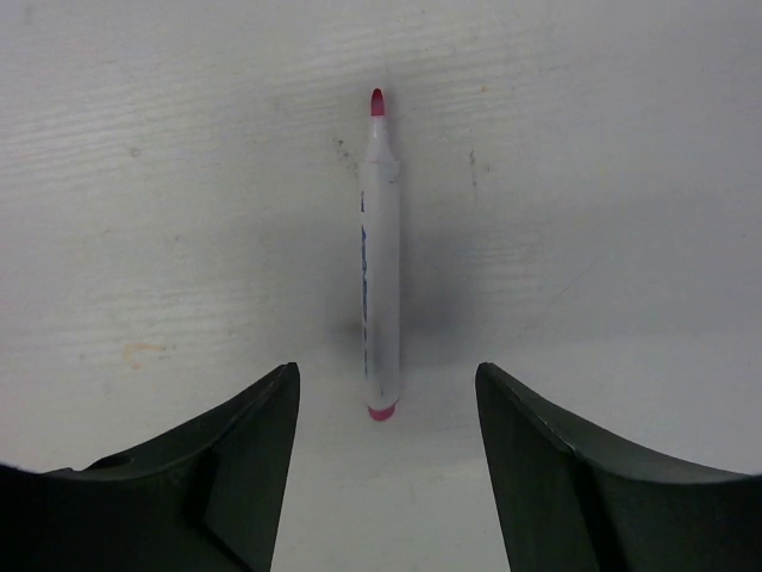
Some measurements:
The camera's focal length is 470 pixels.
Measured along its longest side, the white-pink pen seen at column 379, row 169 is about 11.2 centimeters.
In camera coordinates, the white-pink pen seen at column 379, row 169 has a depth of 14.6 centimeters.
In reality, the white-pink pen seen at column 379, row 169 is 1.2 centimeters wide.
